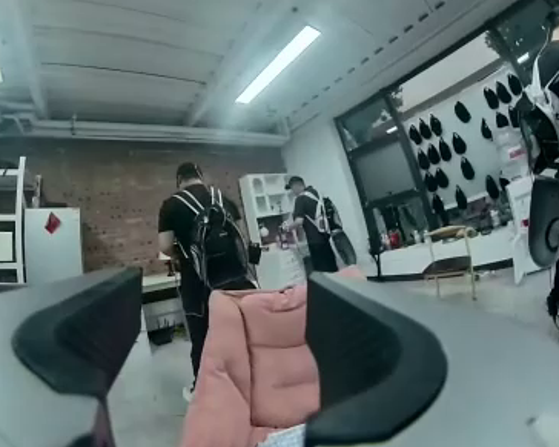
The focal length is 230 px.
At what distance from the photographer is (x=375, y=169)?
3.530 meters

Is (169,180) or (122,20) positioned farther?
(169,180)

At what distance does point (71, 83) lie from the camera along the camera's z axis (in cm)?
156.3

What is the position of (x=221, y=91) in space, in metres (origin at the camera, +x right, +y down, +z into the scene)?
(-0.689, -1.663, 2.533)

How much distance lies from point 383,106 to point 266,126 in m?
2.055

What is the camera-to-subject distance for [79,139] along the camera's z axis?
7.025 feet

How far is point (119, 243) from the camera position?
2.461 meters

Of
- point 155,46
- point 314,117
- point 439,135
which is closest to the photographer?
point 155,46

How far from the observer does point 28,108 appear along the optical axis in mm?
1409

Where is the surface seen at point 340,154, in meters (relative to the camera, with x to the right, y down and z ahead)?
(1.014, -1.079, 3.687)

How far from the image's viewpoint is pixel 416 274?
9.972 ft

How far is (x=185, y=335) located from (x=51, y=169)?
2613mm

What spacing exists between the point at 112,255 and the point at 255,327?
2.365 meters

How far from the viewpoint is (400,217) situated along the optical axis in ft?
11.124

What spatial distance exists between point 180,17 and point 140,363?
3.248 meters

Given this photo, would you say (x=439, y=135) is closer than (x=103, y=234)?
No

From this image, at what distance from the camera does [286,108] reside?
3635 millimetres

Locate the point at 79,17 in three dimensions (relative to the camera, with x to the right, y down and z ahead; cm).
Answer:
(-159.1, -160.7, 91.4)

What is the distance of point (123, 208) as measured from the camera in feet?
8.286

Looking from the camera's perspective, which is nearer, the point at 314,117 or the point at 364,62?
the point at 364,62

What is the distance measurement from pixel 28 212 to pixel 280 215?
10.991ft

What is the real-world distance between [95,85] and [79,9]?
1.053 meters

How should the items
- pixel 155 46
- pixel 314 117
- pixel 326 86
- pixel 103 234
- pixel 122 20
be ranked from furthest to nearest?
pixel 314 117, pixel 326 86, pixel 103 234, pixel 155 46, pixel 122 20
